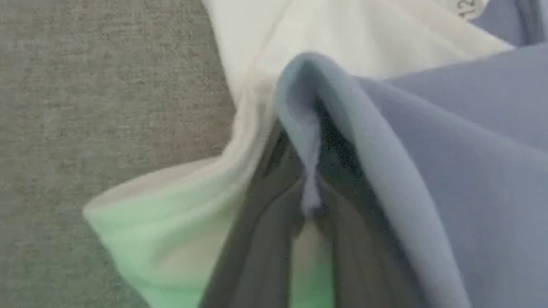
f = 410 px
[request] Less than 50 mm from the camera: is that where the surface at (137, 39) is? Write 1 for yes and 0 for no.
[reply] 0
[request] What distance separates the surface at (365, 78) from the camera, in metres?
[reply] 0.093 m
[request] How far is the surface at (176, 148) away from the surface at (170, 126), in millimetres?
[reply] 6 mm
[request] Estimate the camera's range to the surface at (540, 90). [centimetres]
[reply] 9.4 cm
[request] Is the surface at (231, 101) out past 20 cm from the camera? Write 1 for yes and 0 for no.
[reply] 0
